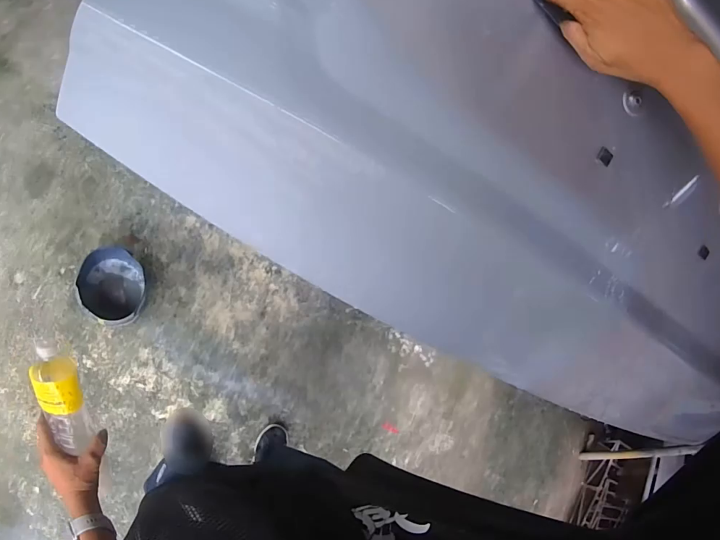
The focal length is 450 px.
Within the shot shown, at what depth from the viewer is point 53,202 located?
4.310 feet

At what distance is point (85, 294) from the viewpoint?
1.17 m

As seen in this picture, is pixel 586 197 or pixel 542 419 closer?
pixel 586 197

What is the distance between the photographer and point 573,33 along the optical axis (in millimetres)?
304

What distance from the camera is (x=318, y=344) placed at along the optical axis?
1604 millimetres

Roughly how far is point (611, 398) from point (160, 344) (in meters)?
1.33

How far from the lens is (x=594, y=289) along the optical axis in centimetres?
42.7

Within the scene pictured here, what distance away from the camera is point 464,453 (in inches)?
68.70

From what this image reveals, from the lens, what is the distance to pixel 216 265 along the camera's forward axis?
1.53 m

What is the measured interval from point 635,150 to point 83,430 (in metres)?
0.76

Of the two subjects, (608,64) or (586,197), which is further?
(586,197)

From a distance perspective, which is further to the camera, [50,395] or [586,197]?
[50,395]

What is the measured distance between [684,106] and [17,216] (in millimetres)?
1767

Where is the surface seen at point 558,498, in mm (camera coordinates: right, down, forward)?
(1000, 1165, 1888)

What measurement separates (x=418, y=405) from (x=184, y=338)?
36.36 inches

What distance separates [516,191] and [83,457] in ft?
2.06

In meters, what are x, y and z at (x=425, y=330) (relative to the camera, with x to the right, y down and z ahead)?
(0.068, 0.064, 0.465)

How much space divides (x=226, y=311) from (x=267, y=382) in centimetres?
28.3

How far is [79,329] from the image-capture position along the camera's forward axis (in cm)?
127.4

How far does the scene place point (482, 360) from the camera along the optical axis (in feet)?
1.59

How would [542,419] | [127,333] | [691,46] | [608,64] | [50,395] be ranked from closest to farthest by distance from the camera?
[691,46] < [608,64] < [50,395] < [127,333] < [542,419]

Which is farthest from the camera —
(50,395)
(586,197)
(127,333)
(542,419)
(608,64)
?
(542,419)

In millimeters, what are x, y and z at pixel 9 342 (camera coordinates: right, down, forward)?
(-1162, 270, 1142)
